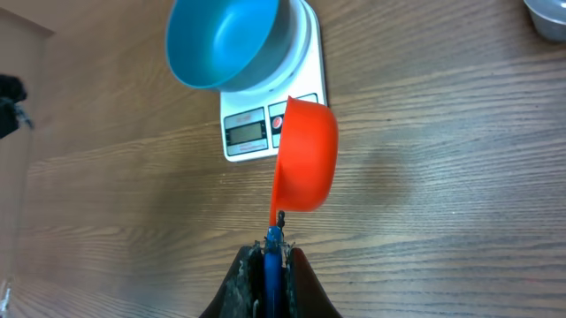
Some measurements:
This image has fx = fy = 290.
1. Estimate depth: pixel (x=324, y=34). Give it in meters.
about 0.365 m
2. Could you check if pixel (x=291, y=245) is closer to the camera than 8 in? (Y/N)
N
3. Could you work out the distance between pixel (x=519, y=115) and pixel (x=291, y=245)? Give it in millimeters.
about 262 mm
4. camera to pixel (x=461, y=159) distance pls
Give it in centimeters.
about 27.0 cm
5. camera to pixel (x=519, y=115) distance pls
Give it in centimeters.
about 25.2 cm
